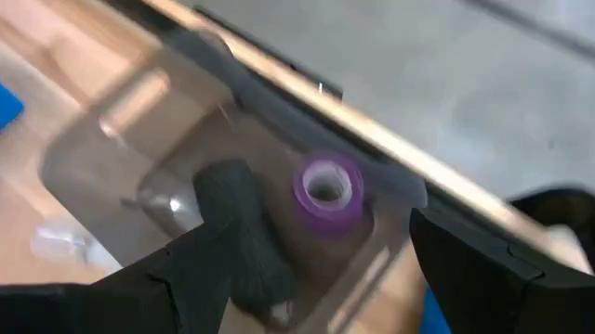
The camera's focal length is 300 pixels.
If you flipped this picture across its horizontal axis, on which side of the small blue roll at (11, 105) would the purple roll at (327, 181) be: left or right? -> right
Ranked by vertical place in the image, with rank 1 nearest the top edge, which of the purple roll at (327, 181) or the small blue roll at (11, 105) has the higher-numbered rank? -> the purple roll
